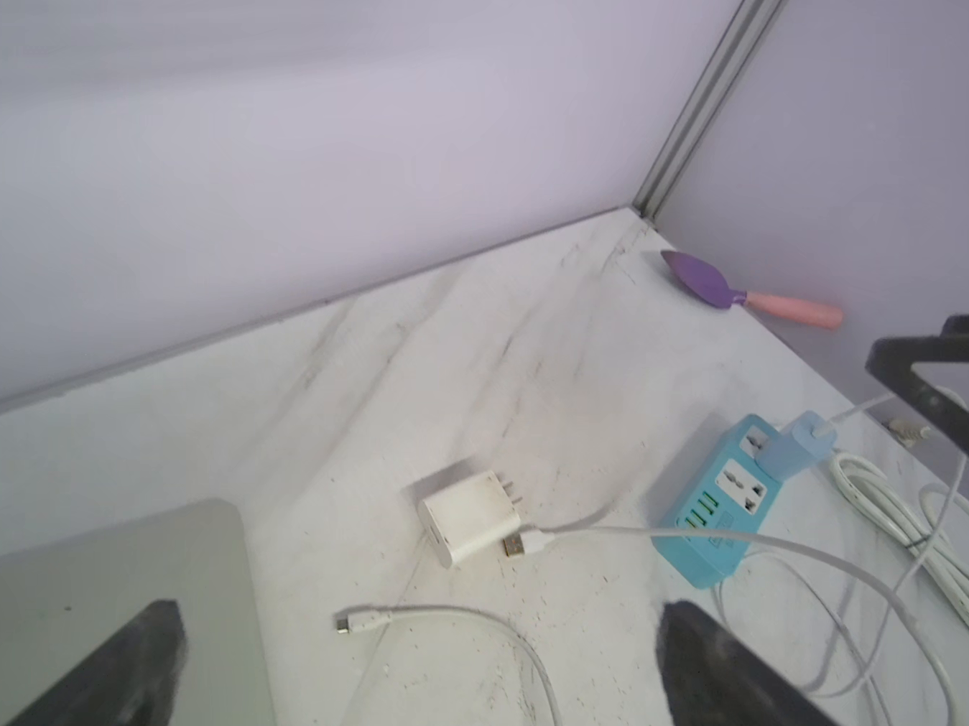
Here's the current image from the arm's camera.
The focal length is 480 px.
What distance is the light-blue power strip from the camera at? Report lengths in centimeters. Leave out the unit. 39.0
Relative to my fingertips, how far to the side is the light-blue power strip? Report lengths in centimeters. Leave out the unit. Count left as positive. -24.1
